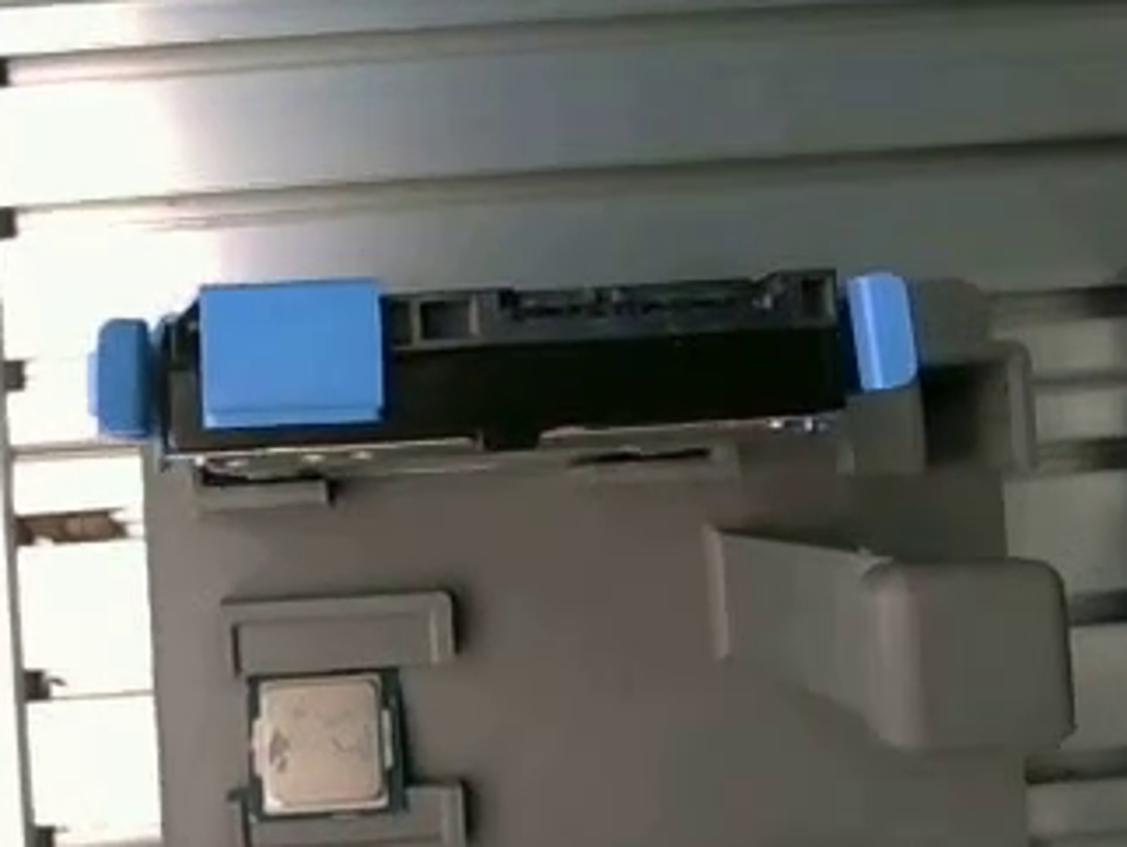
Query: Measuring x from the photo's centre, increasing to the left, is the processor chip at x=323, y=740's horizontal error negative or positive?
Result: positive
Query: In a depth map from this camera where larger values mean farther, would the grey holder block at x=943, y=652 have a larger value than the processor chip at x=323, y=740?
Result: no
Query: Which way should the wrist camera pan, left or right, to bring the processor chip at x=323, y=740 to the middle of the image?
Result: left
